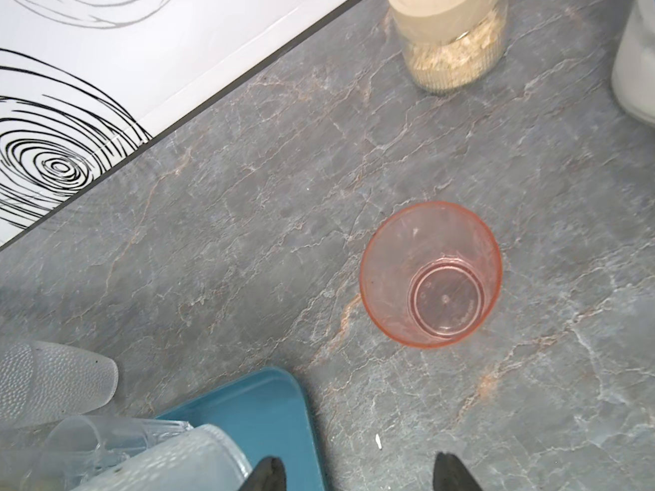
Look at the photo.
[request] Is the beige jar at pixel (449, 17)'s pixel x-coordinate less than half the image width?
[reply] no
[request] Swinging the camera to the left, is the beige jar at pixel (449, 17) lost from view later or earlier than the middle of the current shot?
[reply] earlier
